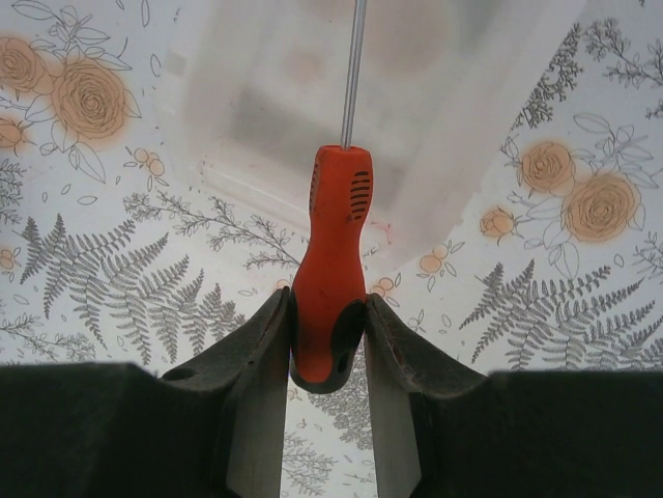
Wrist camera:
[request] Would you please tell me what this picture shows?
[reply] Two dark gripper fingers are holding a tool with a red-orange and black handle and a metal shaft, above a translucent container on a patterned surface.
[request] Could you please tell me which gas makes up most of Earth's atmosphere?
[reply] Nitrogen
[request] Determine whether pixel (x=39, y=269) or pixel (x=615, y=22) is closer to the camera. Use a full sentence.
[reply] Looking at pixel (x=39, y=269) and pixel (x=615, y=22), the camera sits closer to pixel (x=615, y=22).
[request] What depth does the camera see the screwdriver seen at (x=334, y=250) at? Use a full sentence.
[reply] The camera is separated from the screwdriver seen at (x=334, y=250) by 12.1 centimetres.
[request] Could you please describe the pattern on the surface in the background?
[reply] It has a botanical print of orange roses, dark fern fronds and thinly outlined leaves on a white background.
